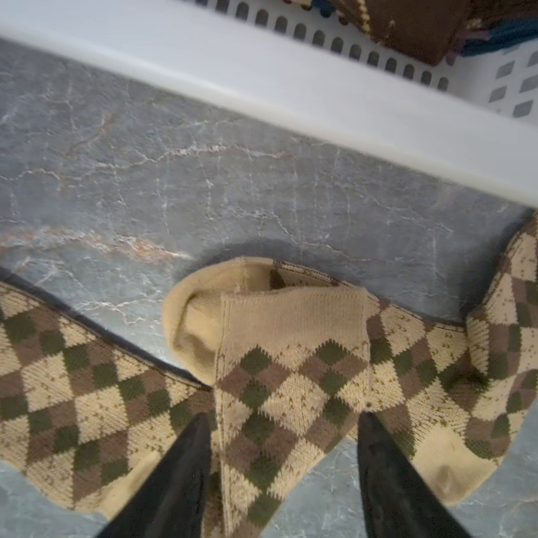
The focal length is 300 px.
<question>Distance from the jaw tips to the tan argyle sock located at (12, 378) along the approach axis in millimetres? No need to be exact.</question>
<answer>49 mm</answer>
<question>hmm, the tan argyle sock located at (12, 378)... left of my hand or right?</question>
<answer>left</answer>
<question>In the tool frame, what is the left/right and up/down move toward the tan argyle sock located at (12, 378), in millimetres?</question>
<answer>left: 138 mm; down: 30 mm</answer>
